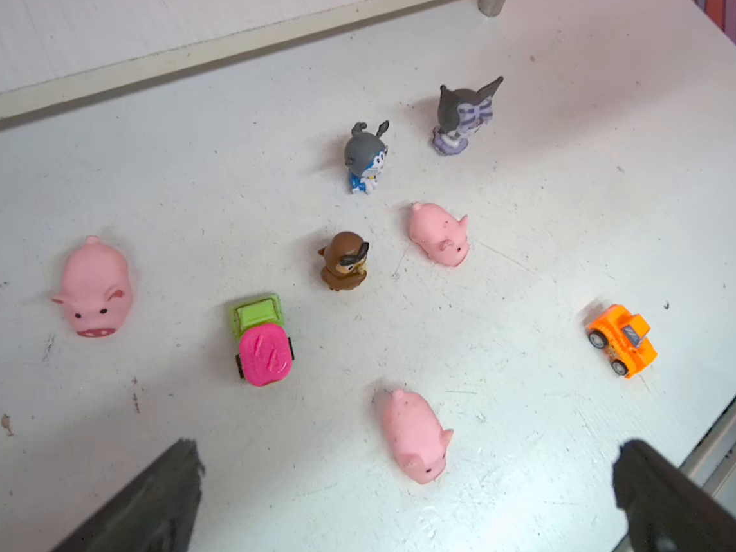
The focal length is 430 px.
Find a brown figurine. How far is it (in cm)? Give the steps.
Position in the image: (346, 252)
Edges: (343, 231), (343, 289)
Span in pixels = 289 - 231 = 58 px
Actual span ≈ 3.4 cm
Depth = focal length × actual span / span in pixels = 430 × 3.4 / 58 = 25.2 cm
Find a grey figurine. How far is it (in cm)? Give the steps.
Position in the image: (363, 150)
Edges: (362, 192), (367, 125)
Span in pixels = √((367 - 362)² + (192 - 125)²) = 67 px
Actual span ≈ 4.8 cm
Depth = focal length × actual span / span in pixels = 430 × 4.8 / 67 = 30.8 cm
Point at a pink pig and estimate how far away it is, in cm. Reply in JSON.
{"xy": [97, 295], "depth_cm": 22.6}
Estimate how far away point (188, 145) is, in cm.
30.2
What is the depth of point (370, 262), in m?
0.30
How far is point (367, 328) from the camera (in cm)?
27.9
